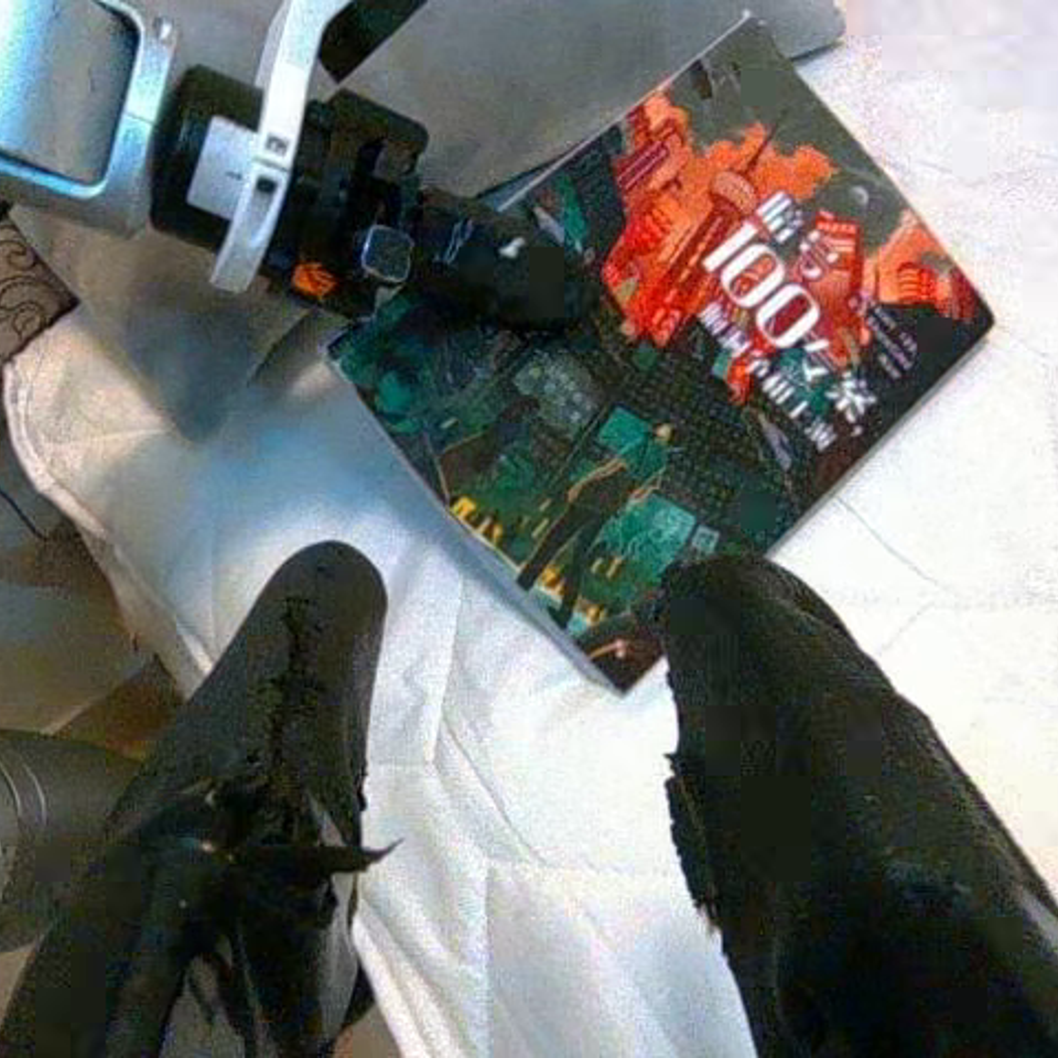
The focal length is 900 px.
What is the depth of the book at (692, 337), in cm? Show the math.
Physical size ≈ 19.0 cm
Edge pixels: (463, 528), (885, 177)
Size in pixels = sqrt((885 - 463)^2 + (528 - 177)^2) = 549 px
Distance from the camera = focal length * physical size / size in pixels = 900 * 19.0 / 549 = 31.1 cm
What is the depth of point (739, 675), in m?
0.080
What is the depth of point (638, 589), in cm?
27.7
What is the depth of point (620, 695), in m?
0.267
